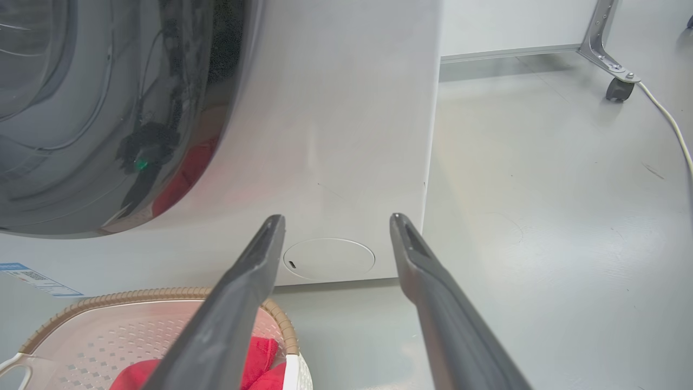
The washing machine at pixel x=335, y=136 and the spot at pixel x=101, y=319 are 347 mm apart.
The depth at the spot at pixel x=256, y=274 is 81 mm.
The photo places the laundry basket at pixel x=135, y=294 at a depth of 285 mm.
